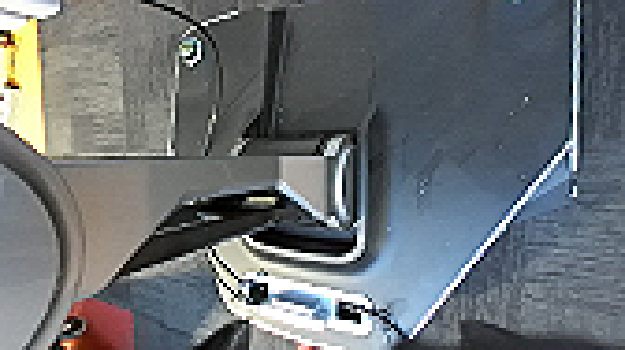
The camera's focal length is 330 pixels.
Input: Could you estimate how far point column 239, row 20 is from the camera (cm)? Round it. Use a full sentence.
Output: Seen from the camera, point column 239, row 20 lies at a depth of 62 centimetres.
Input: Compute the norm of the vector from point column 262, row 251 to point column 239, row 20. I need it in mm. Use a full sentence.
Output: Point column 262, row 251 and point column 239, row 20 sit about 433 millimetres from each other.
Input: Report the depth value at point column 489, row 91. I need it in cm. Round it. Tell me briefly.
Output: Point column 489, row 91 is at a depth of 42 centimetres.
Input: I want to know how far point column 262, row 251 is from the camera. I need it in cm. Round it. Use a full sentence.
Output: Along the camera's viewing axis, point column 262, row 251 is 56 centimetres out.
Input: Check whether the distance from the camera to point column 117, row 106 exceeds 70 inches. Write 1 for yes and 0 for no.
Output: 0
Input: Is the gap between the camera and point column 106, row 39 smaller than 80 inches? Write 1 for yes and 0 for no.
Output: 1
